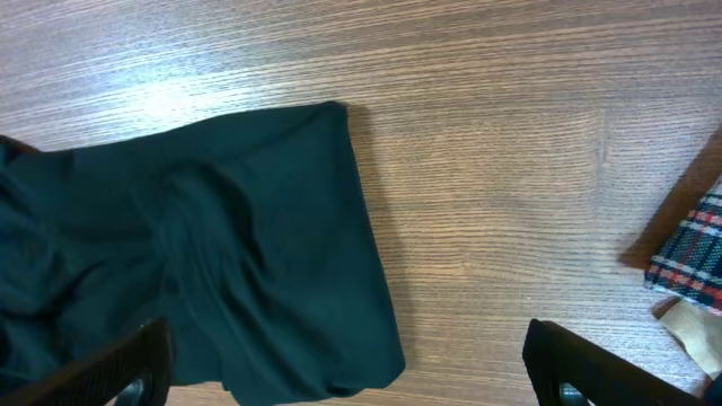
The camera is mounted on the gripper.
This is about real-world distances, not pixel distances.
Operator: Compute the norm of the vector from point column 279, row 356 to point column 191, row 202. Round it.
Robot: 13 cm.
Operator: For this image, determine the depth of point column 555, row 118. Round it.
Robot: 21 cm.
Operator: What depth would a depth sensor at the camera report for point column 175, row 342? Round it.
Robot: 28 cm.
Operator: Give me the range from the camera to point column 174, row 282. Round it.
Robot: 27 cm.
Operator: What's the distance between point column 626, row 280 and point column 174, row 282? Round it.
Robot: 30 cm.
Operator: What's the depth to point column 191, row 202? Round it.
Robot: 26 cm.
Operator: Could you work out the distance between point column 701, row 256 and point column 175, row 342? Round it.
Robot: 34 cm.
Operator: Let me know the depth of point column 626, row 280. Round it.
Robot: 22 cm.
